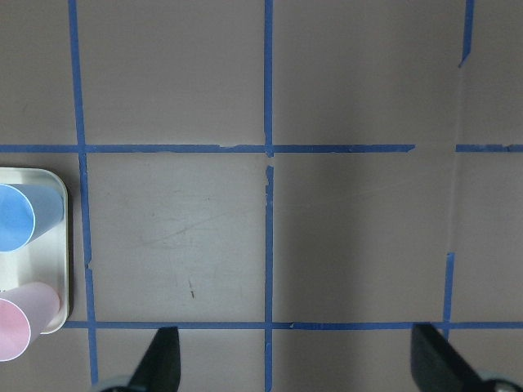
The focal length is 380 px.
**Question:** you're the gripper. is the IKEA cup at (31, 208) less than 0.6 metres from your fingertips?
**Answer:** Yes.

